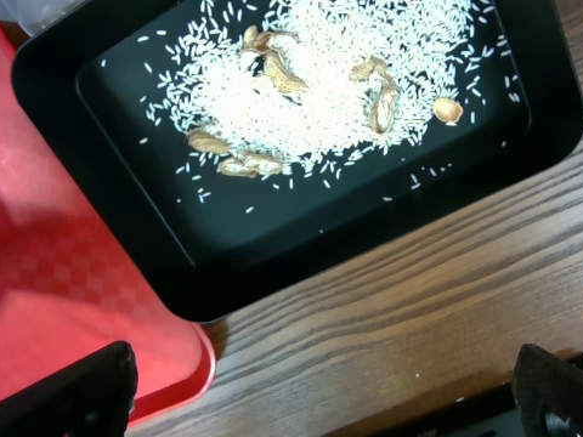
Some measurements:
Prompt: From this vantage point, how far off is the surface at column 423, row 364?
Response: approximately 30.0 cm

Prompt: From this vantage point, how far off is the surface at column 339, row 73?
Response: approximately 23.2 cm

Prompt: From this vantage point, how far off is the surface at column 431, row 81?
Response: approximately 23.0 cm

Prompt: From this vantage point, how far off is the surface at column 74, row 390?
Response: approximately 7.6 cm

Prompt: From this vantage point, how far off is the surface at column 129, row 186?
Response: approximately 26.9 cm

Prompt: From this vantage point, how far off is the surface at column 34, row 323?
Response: approximately 32.3 cm

